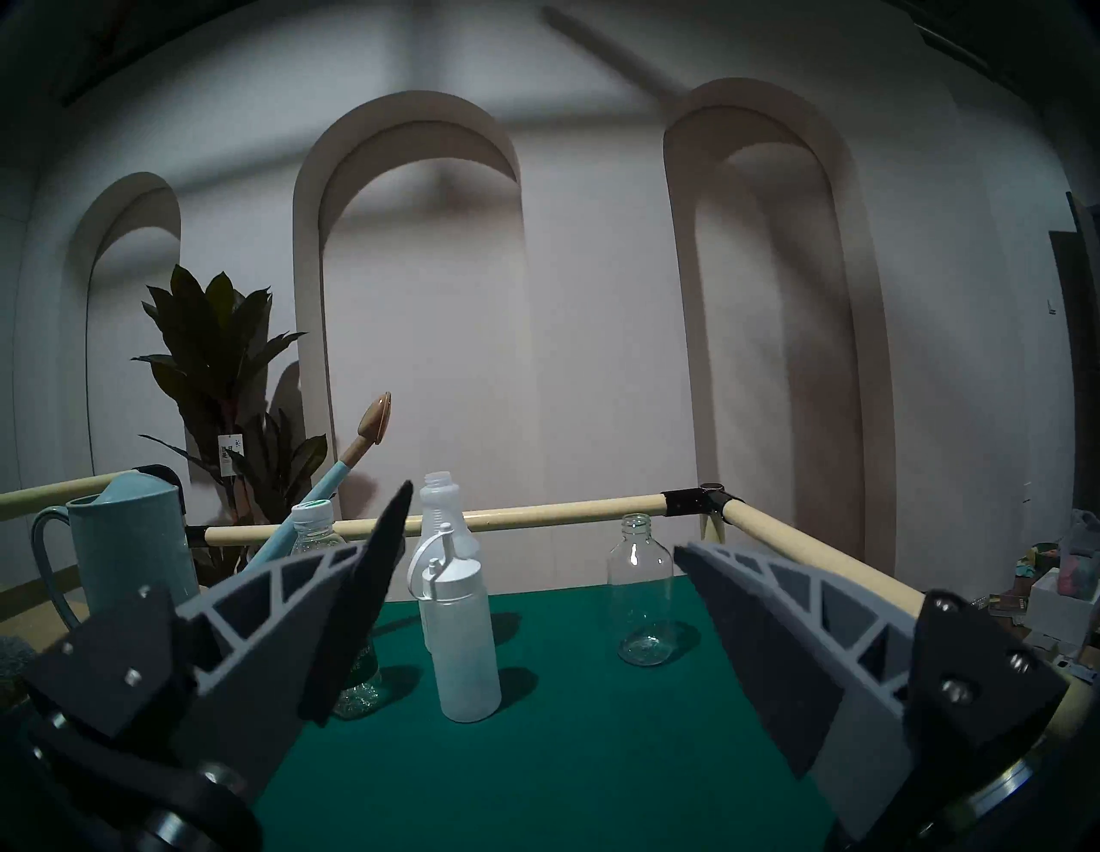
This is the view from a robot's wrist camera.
Prompt: Planning a pinch grasp on the white bottle at 452,601: how wide is it? Measure in cm.
Response: about 5.3 cm

